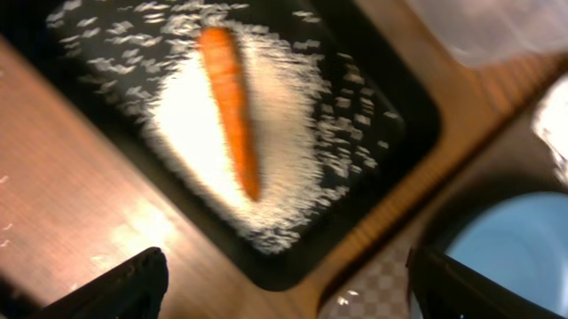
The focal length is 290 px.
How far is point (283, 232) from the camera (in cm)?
24.0
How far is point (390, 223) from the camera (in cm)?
25.8
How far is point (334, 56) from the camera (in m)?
0.236
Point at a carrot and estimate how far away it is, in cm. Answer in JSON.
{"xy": [219, 53], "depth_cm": 19.8}
